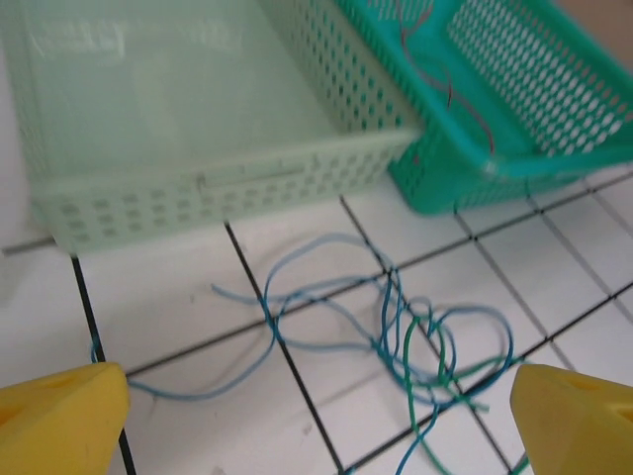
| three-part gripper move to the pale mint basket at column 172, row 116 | 12.3 cm left, 2.0 cm up, 27.1 cm forward |
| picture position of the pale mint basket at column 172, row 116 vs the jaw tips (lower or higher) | higher |
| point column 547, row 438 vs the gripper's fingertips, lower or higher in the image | lower |
